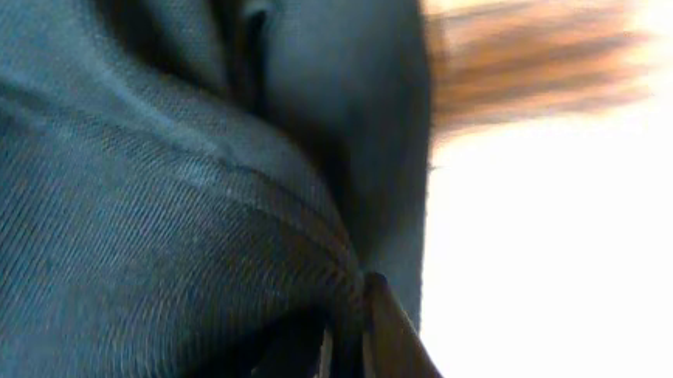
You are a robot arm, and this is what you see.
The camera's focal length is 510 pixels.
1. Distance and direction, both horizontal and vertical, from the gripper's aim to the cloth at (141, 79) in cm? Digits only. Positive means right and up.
[-4.3, +3.4]
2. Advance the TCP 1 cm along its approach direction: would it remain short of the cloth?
yes
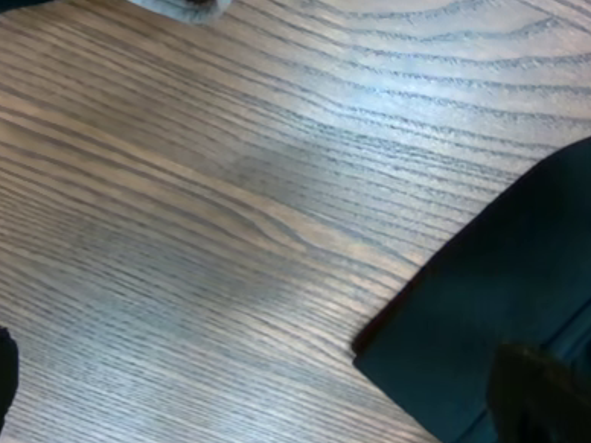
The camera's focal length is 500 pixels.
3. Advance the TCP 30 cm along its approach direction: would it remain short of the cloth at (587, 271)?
no
